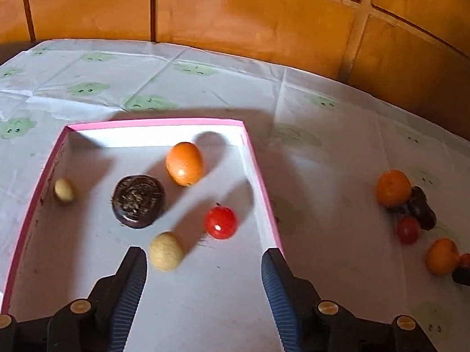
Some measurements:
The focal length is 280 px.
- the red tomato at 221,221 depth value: 201 millimetres
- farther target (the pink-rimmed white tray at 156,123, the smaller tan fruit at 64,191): the pink-rimmed white tray
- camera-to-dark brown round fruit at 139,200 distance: 204 millimetres
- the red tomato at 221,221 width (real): 26 millimetres
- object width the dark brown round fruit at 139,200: 42 millimetres
